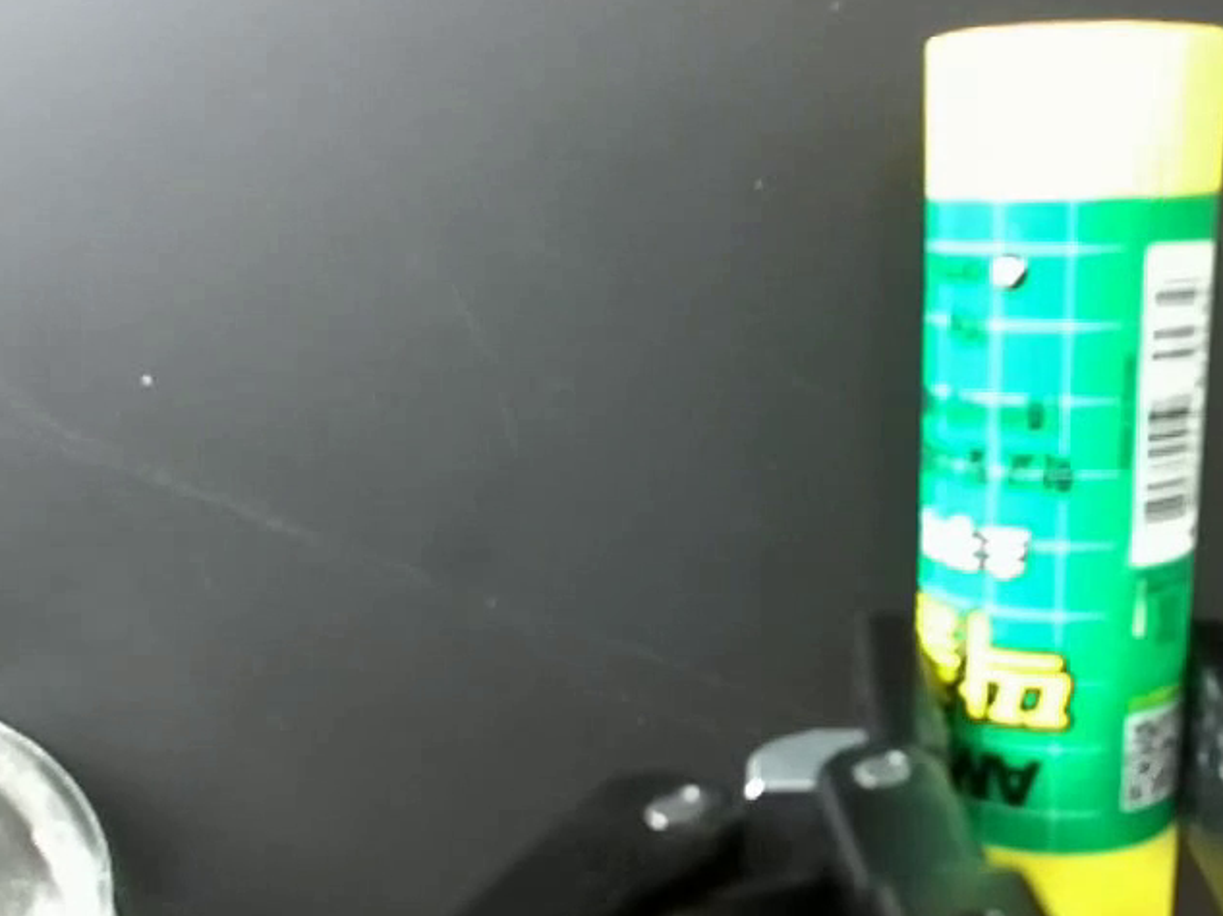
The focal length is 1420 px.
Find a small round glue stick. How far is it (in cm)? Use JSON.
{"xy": [1063, 449], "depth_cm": 14.6}
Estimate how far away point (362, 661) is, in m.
0.19
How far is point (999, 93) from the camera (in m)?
0.14
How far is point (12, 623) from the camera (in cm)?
18.9
